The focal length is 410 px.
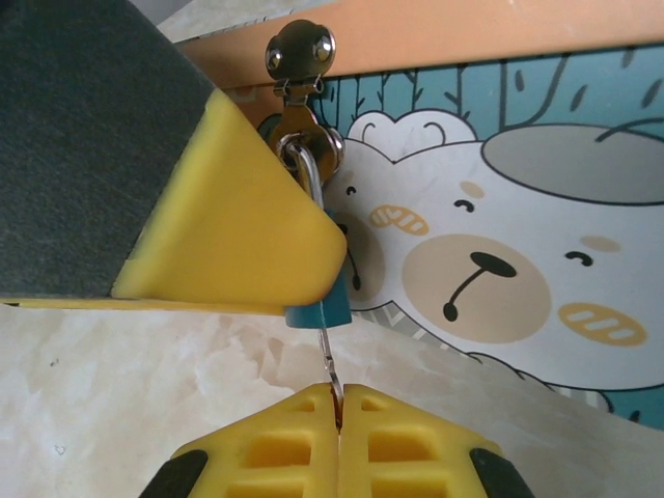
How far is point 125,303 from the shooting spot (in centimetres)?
6.2

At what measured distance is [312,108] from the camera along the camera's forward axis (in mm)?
98

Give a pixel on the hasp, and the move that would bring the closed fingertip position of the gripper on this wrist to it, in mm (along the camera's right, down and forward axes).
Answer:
(302,53), offset (-7, -80, -3)

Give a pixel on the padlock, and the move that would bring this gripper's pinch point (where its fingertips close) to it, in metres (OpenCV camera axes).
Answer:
(313,309), offset (-0.004, -0.024, -0.008)

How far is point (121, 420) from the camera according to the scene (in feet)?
0.670

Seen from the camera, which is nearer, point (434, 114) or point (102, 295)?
point (102, 295)

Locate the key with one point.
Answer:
[329,363]

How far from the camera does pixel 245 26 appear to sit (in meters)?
0.099

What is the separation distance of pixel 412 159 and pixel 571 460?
13.0cm

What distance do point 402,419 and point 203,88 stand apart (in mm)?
65

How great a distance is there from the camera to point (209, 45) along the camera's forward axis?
0.110 meters

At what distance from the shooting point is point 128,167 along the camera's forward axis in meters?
0.058

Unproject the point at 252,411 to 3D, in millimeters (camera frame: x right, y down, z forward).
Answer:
(-37, 73, 188)

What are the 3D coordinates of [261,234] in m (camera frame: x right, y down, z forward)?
(-0.012, -0.003, 0.069)

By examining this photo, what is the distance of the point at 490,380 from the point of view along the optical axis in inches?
6.59

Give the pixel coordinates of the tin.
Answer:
(498, 208)

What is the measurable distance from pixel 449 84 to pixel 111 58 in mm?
56

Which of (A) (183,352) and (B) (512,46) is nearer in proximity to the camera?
(B) (512,46)

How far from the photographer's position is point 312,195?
9.0cm

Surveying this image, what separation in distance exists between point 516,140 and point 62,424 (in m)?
0.250

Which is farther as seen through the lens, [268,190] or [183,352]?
[183,352]
